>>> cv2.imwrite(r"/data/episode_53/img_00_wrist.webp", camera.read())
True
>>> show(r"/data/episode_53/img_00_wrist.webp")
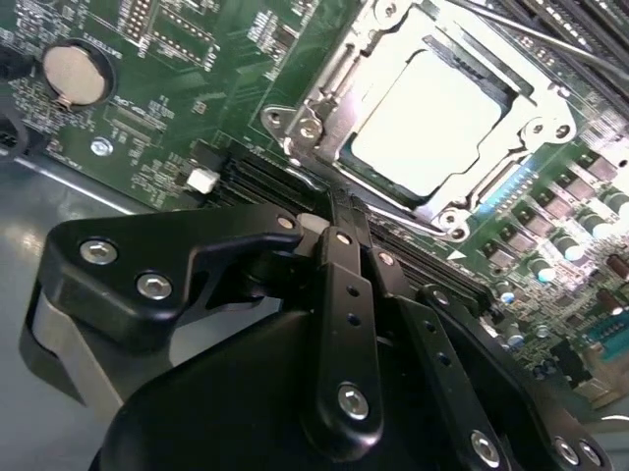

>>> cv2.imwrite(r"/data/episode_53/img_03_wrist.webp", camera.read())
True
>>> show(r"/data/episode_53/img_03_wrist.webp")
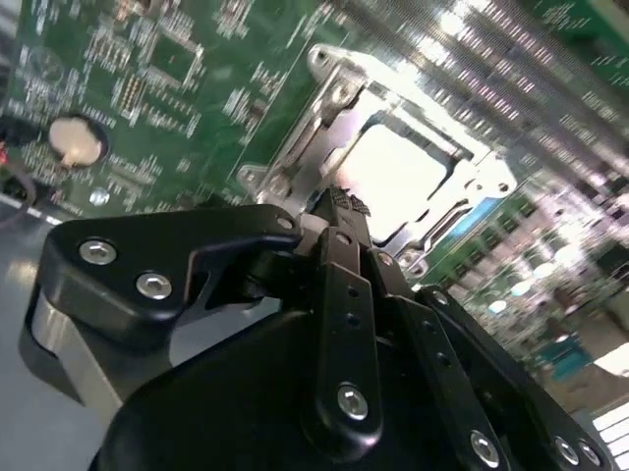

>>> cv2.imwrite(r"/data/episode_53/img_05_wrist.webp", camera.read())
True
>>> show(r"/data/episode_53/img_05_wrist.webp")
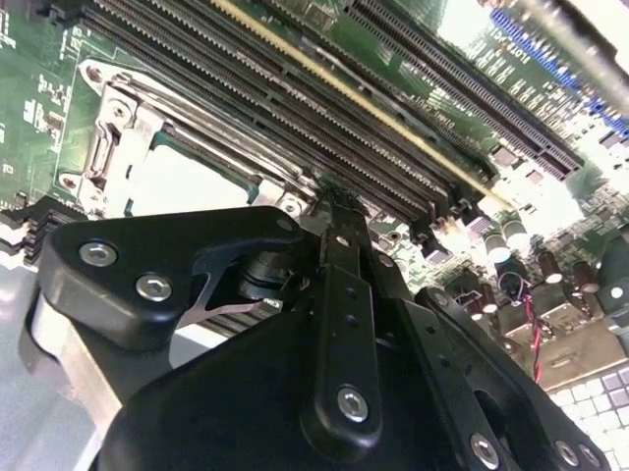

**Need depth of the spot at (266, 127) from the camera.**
The camera is 13.5 cm from the spot at (266, 127).

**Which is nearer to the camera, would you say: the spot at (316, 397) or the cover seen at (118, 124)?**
Should be the spot at (316, 397).

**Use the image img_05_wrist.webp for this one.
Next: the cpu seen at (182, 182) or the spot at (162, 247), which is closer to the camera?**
It's the spot at (162, 247).

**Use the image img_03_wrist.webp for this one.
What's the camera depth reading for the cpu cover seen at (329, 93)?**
Roughly 14.3 cm from the viewpoint.

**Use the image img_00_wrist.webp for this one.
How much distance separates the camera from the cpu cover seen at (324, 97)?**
Close to 13.6 cm.

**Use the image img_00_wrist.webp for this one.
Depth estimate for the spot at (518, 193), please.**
Close to 16.1 cm.

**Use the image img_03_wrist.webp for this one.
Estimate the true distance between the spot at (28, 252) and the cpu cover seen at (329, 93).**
About 13.7 cm, straight-line.

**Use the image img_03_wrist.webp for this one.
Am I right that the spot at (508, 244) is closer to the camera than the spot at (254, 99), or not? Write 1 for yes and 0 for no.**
0

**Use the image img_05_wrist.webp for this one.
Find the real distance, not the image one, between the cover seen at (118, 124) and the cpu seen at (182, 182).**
approx 3.0 cm

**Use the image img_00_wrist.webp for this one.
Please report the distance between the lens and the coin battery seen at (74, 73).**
I'd say 13.2 cm.

